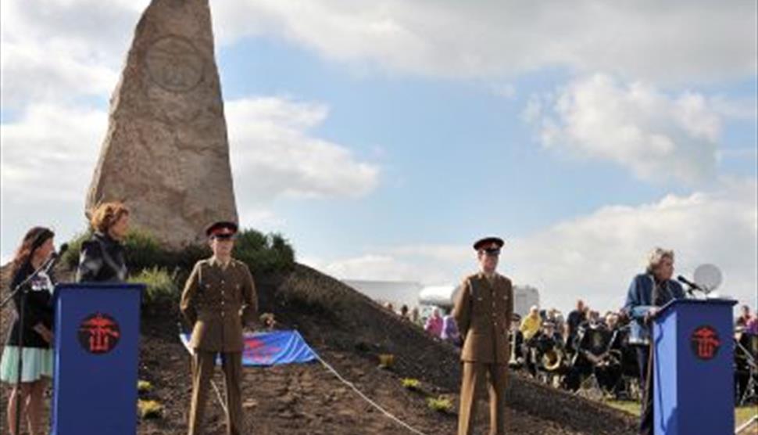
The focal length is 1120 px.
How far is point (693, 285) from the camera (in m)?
8.78
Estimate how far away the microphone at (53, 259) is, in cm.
777.7
